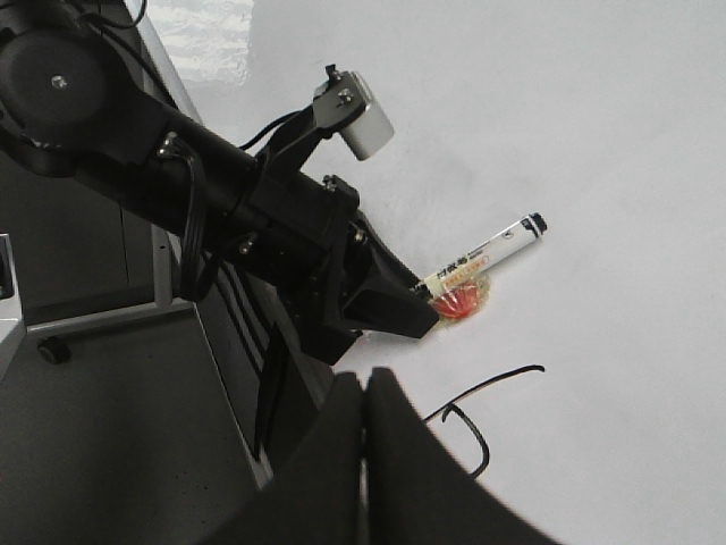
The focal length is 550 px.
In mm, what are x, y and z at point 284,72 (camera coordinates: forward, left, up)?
(541, 81, 183)

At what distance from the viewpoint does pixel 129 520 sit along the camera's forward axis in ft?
3.837

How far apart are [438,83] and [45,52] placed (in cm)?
28.1

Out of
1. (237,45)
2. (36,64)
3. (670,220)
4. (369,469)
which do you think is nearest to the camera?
(369,469)

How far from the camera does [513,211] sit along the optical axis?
363mm

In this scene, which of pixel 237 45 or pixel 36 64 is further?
pixel 237 45

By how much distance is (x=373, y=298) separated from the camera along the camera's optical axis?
1.039ft

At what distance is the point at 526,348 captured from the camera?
324mm

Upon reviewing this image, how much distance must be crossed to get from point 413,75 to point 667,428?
1.027 ft

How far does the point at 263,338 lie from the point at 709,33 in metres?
0.476

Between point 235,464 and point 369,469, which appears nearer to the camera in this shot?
point 369,469

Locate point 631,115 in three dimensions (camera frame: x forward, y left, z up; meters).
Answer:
(0.347, -0.163, 0.090)

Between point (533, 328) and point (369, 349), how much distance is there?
0.109 m

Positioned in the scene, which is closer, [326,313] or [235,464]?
[326,313]

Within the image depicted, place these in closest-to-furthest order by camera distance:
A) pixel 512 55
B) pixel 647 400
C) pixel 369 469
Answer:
pixel 369 469 < pixel 647 400 < pixel 512 55

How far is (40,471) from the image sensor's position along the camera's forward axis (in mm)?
1286

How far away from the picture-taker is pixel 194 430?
123.5 cm

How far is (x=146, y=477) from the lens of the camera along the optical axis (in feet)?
3.970

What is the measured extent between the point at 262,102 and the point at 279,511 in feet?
1.684

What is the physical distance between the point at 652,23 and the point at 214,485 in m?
1.125

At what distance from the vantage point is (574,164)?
0.354 meters

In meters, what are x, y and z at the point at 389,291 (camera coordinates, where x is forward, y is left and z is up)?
(0.318, -0.013, -0.018)

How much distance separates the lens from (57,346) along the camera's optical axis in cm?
141.1
